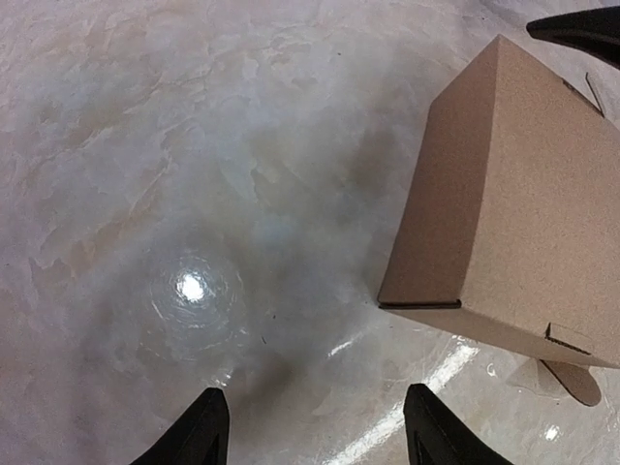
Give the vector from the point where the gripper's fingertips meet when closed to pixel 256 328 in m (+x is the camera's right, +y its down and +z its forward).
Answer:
(-0.023, -0.013, 0.036)

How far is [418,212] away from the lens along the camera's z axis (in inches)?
5.18

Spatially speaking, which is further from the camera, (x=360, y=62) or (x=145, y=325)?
(x=360, y=62)

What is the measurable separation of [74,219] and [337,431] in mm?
145

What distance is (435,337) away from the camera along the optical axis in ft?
0.47

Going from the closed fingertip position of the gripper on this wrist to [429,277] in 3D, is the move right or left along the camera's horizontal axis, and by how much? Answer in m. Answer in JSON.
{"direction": "right", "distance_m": 0.037}

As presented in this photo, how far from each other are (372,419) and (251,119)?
0.14 meters

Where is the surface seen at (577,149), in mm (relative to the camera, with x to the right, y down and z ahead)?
(101, -32, 100)

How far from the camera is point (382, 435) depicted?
130 millimetres

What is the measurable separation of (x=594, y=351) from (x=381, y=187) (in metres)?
0.11

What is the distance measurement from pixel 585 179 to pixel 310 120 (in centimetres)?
12.0

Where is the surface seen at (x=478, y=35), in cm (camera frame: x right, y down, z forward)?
(11.4, -13.5, 18.7)

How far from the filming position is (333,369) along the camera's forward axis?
0.436ft

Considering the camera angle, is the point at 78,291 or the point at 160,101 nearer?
the point at 78,291

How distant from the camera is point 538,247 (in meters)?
0.09

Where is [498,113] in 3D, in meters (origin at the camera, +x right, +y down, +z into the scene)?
(0.062, -0.039, 0.096)

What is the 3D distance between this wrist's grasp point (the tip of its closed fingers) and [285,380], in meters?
0.04

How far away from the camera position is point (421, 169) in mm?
146

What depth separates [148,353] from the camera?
12.1 cm

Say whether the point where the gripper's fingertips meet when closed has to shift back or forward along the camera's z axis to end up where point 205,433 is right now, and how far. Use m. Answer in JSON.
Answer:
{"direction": "back", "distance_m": 0.020}

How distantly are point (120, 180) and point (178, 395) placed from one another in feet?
0.31

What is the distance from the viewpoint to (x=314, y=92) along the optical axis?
6.08 inches

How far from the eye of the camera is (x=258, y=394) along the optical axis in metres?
0.13

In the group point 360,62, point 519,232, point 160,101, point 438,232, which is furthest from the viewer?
point 360,62

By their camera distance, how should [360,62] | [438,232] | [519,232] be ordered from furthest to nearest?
[360,62], [438,232], [519,232]

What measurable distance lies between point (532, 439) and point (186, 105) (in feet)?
0.83

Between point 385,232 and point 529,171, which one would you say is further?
point 385,232
